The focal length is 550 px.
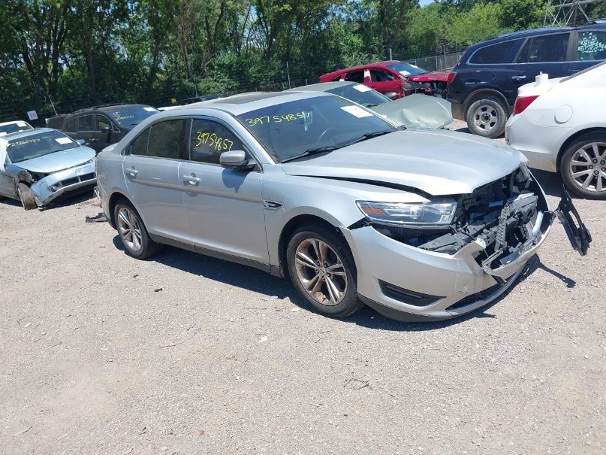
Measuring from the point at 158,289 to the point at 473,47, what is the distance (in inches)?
295

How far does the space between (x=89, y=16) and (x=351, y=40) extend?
18.1 metres

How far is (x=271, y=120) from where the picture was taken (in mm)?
4932

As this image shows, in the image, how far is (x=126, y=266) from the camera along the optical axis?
639 centimetres

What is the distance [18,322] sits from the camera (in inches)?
211

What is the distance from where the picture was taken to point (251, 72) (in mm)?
34308

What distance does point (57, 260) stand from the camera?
23.4ft

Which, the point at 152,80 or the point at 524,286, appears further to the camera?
the point at 152,80

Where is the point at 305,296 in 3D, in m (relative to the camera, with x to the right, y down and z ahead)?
(0.02, 0.56, 4.43)

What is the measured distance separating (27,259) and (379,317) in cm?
538

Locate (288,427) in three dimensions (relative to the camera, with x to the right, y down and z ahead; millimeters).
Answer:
(-84, 1173, 3216)

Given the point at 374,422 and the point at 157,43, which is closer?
the point at 374,422

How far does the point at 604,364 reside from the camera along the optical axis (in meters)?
3.32

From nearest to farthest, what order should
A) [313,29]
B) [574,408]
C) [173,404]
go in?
[574,408], [173,404], [313,29]

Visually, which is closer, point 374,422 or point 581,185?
point 374,422

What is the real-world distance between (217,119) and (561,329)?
328cm

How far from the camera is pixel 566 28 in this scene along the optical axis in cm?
918

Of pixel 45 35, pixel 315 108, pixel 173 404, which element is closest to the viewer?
pixel 173 404

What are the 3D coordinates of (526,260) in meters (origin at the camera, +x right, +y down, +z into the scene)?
(1.68, 0.25, 4.12)

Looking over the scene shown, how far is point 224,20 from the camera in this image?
1523 inches

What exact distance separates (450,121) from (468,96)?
24.7 inches

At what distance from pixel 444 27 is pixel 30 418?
47.4m

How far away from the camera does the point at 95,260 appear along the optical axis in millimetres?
6822
